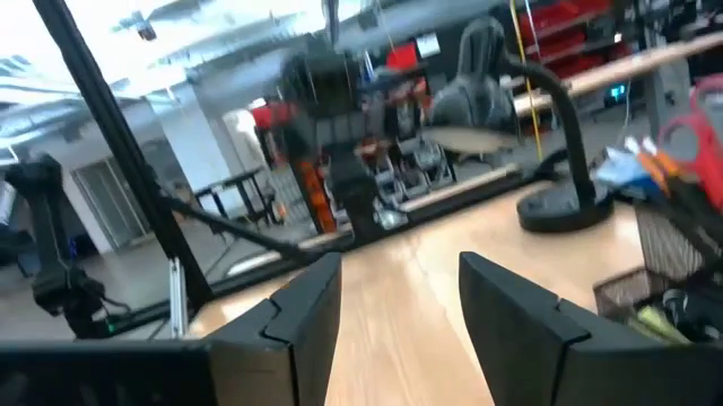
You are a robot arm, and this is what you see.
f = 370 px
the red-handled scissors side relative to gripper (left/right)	right
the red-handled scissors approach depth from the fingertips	200 millimeters
